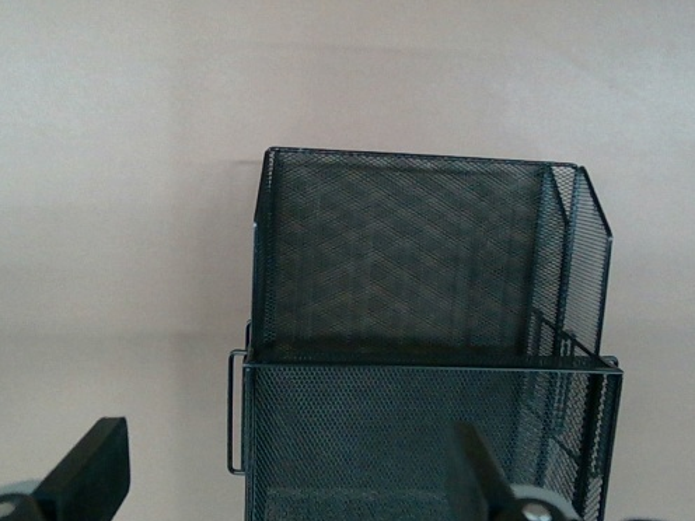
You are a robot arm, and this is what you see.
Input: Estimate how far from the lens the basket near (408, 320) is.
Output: 50.1 cm
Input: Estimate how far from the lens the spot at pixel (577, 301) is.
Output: 41.9 cm
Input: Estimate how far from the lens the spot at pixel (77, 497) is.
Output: 11.8 cm
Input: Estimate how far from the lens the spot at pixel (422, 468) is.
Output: 53.0 cm
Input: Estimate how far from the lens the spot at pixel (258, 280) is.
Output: 37.4 cm
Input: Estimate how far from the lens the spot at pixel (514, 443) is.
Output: 53.1 cm
